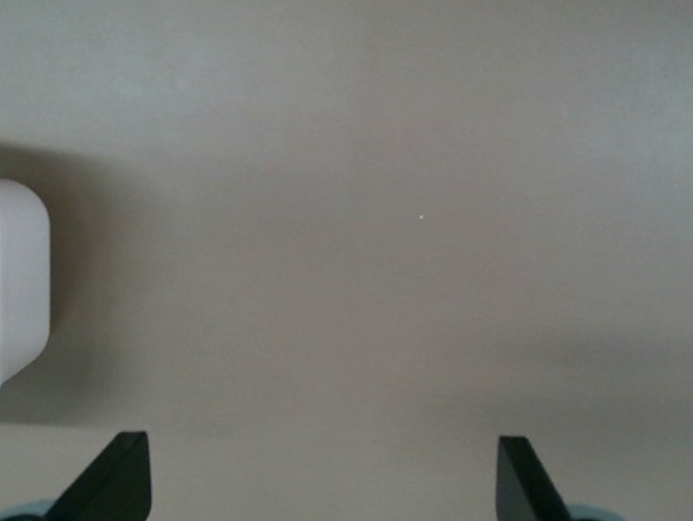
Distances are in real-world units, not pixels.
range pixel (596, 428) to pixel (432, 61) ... 42.5 cm.
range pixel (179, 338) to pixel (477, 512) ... 37.4 cm.
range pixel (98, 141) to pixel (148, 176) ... 6.2 cm.
